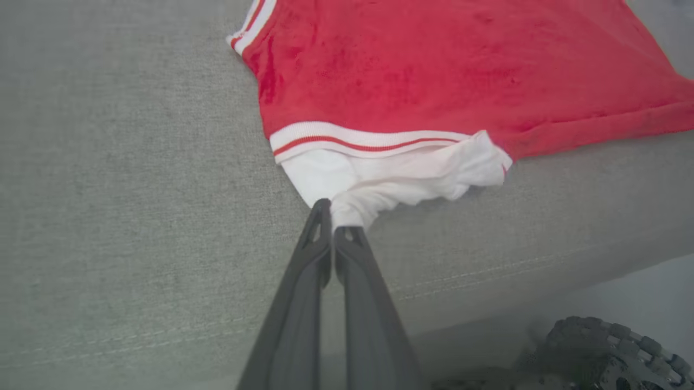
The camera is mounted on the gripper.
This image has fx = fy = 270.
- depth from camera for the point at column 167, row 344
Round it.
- 13 cm
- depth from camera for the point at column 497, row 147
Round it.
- 18 cm
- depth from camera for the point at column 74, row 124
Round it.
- 15 cm
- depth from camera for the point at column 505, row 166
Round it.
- 17 cm
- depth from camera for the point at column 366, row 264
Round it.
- 7 cm
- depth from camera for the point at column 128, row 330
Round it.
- 12 cm
